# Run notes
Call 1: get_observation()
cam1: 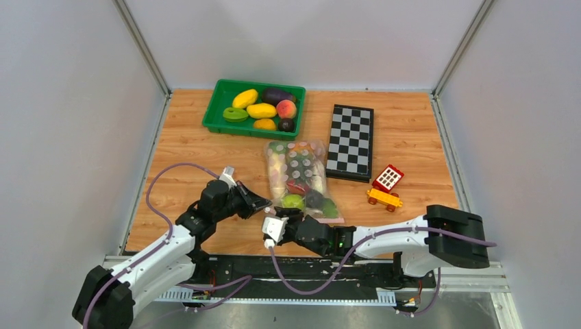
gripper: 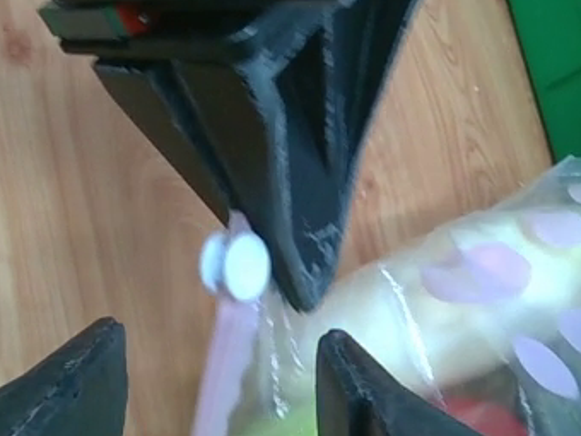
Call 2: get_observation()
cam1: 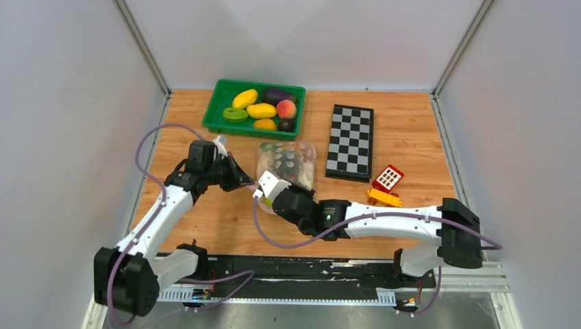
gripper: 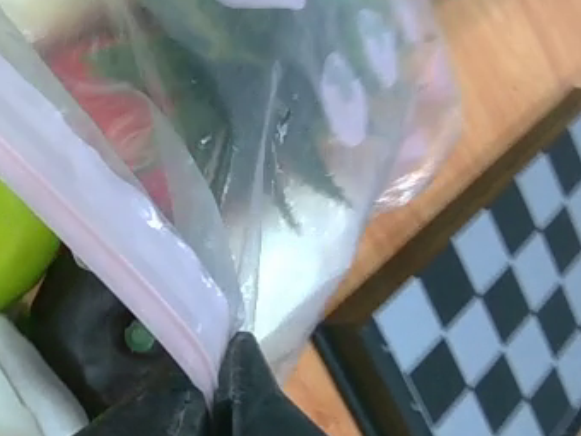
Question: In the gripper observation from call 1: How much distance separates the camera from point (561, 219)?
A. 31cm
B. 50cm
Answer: A

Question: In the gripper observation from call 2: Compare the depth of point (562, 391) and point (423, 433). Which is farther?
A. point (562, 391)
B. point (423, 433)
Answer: A

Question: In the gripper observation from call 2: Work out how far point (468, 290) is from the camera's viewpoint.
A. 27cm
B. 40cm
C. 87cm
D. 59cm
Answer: B

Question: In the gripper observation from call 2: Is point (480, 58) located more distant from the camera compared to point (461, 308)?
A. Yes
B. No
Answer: A

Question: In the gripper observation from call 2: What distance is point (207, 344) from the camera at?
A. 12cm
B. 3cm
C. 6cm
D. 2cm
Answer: A

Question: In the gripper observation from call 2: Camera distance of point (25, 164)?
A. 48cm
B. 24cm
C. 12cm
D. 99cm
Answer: C

